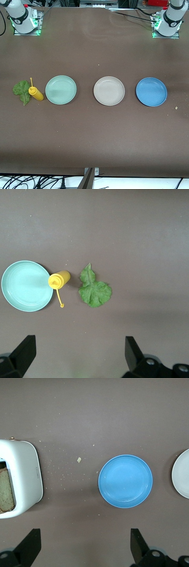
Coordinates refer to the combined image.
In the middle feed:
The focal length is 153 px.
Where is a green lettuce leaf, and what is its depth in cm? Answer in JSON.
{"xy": [94, 289], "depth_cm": 58.9}
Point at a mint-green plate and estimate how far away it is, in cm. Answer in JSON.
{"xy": [27, 286], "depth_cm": 59.5}
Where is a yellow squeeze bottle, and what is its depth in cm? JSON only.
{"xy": [58, 279], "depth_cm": 44.3}
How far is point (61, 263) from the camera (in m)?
0.583
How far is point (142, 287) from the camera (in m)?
0.596
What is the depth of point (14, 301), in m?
0.598
